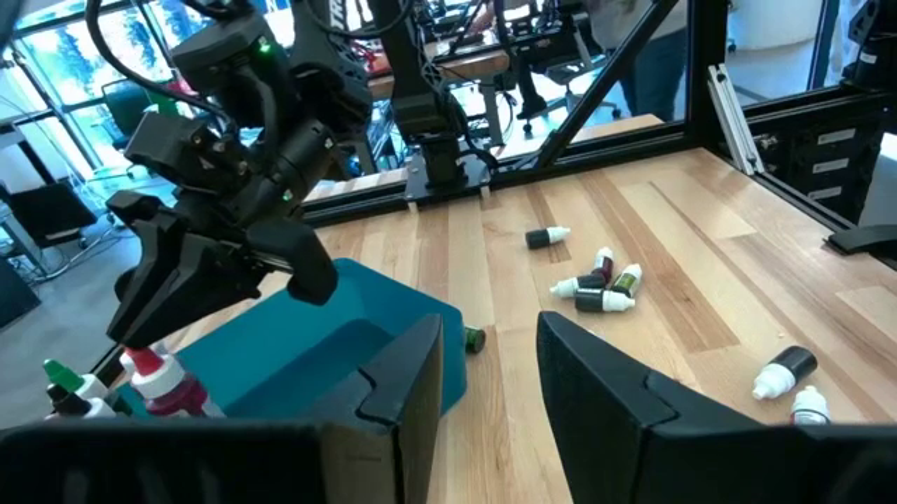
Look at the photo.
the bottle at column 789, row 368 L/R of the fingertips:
right
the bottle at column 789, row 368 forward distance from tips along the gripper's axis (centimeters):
14.6
